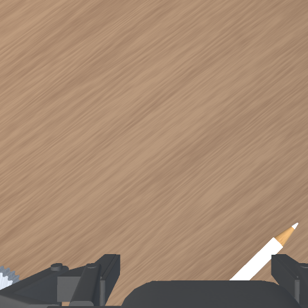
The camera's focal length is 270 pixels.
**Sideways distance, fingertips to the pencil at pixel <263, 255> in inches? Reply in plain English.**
2.1 inches right.

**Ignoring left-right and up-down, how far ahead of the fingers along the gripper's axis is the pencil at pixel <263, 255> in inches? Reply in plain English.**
2.2 inches from the fingertips.

